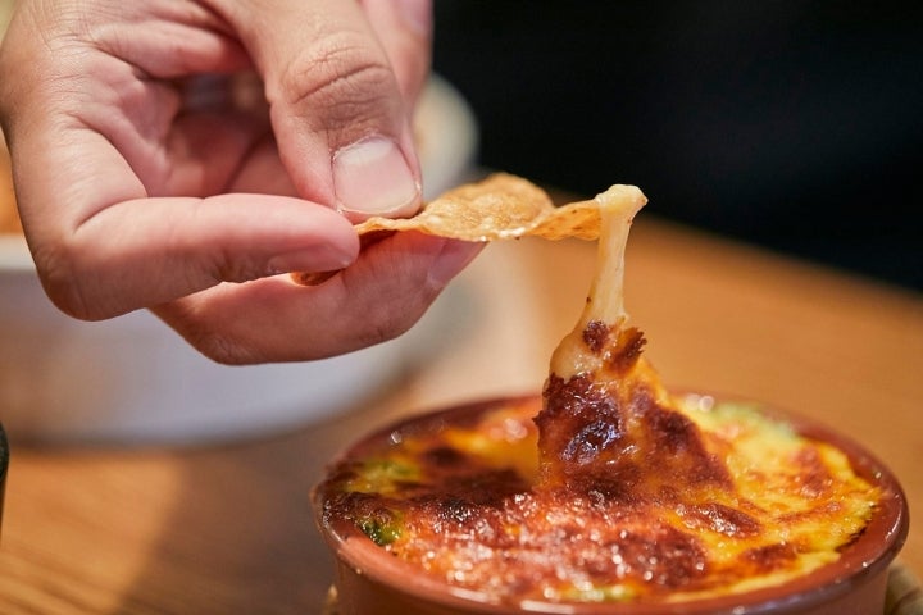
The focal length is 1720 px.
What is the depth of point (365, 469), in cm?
32.4
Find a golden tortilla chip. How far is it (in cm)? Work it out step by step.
Position in the image: (498, 214)
Endpoints: (295, 273), (644, 196)
Apparent size = sqrt((644 - 295)^2 + (273 - 196)^2) = 357 px
Physical size ≈ 6.5 cm
Distance from the camera = focal length * physical size / apparent size = 1720 * 6.5 / 357 = 31.3 cm
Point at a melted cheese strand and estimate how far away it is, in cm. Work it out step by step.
Position in the image: (603, 282)
Endpoints: (574, 374), (631, 187)
Apparent size = sqrt((631 - 574)^2 + (374 - 187)^2) = 195 px
Physical size ≈ 3.5 cm
Distance from the camera = focal length * physical size / apparent size = 1720 * 3.5 / 195 = 30.9 cm
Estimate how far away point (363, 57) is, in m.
0.326
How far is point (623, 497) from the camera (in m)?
0.300
